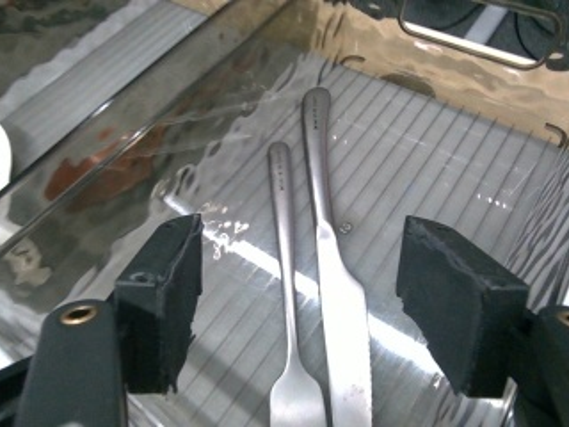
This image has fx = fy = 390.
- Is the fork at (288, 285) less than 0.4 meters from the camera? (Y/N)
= Y
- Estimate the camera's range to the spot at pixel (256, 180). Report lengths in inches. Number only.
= 8.9
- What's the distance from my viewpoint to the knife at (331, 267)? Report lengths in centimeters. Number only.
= 19.6
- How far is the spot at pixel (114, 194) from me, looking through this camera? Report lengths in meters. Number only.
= 0.168
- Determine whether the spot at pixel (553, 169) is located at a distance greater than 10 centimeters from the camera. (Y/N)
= Y
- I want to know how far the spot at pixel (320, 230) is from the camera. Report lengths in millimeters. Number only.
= 206
